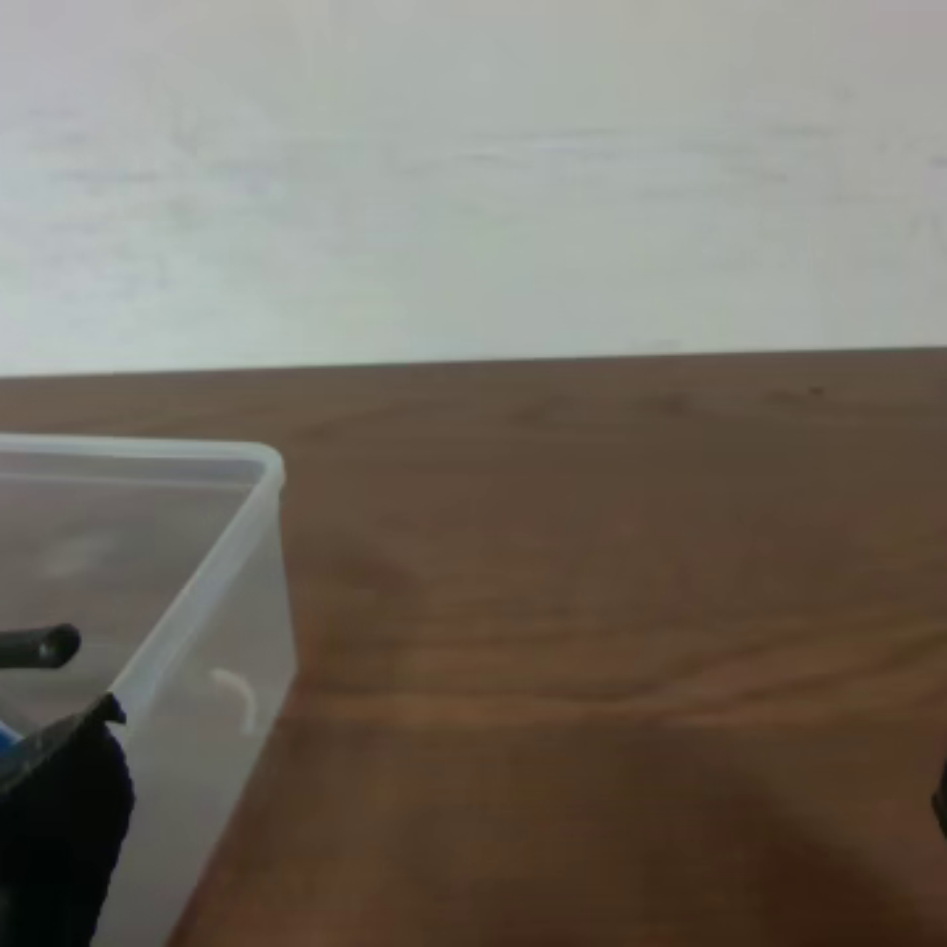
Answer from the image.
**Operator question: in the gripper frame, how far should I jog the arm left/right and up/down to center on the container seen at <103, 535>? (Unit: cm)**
left: 16.6cm, down: 9.0cm

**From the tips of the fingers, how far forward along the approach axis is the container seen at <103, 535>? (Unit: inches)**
about 8.6in

